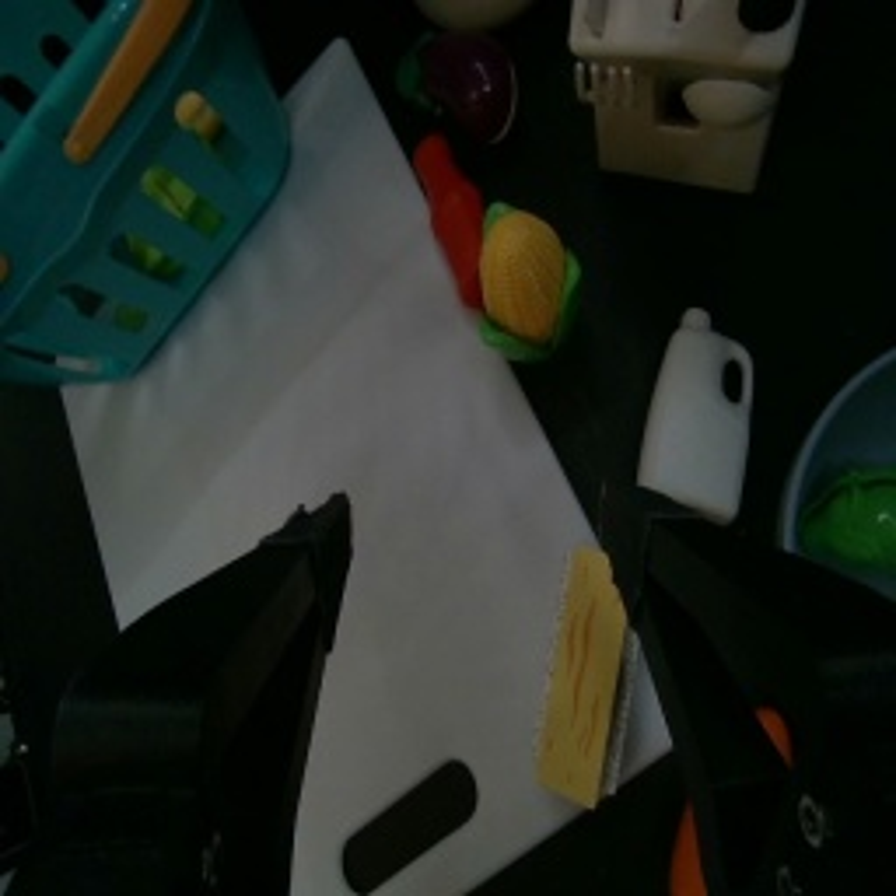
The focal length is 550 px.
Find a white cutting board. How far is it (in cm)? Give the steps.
Position in the image: (334, 474)
Edge pixels: (116, 609), (526, 404)
Size in the image = √((526 - 116)² + (609 - 404)²) = 458 px
Physical size ≈ 28.4 cm
Distance from the camera = focal length × physical size / size in the image = 550 × 28.4 / 458 = 34.1 cm
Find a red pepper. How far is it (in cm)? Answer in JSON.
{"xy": [449, 197], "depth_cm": 29.5}
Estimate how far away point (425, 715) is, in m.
0.288
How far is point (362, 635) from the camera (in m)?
0.305
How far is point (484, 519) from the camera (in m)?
0.293
